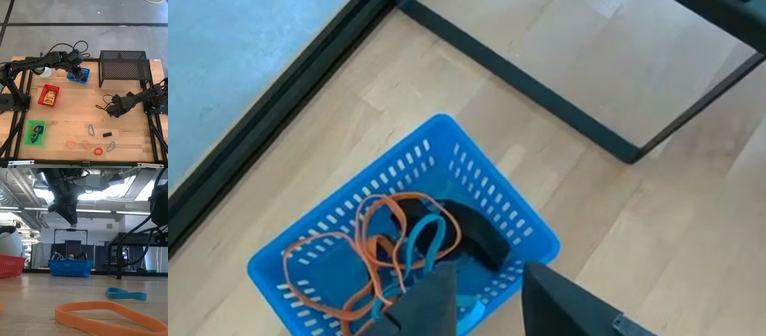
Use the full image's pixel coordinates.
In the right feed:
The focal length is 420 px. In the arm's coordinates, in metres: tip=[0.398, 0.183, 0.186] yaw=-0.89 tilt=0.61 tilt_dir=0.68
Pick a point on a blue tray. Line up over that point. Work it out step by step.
Blue tray: pixel (482, 204)
Spot straight below the gripper: (468, 301)
Error right in the image ≈ 0.013 m
Error up in the image ≈ 0.067 m
Image right, in the arm's axes = (cos(yaw), sin(yaw)) = (cos(-0.89), sin(-0.89)) = (0.629, -0.777)
Image up, in the arm's axes = (-sin(yaw), cos(yaw)) = (0.777, 0.629)
Move = error right × image right + error up × image up = 0.013 × (0.629, -0.777) + 0.067 × (0.777, 0.629) = (0.060, 0.032) m
Target = tip + move = (0.398, 0.183) + (0.060, 0.032) = (0.458, 0.215) m
Length of the move = √(0.060² + 0.032²) = 0.068 m
Already lined up (within 0.02 m)? 0.068 ≥ 0.02, so no
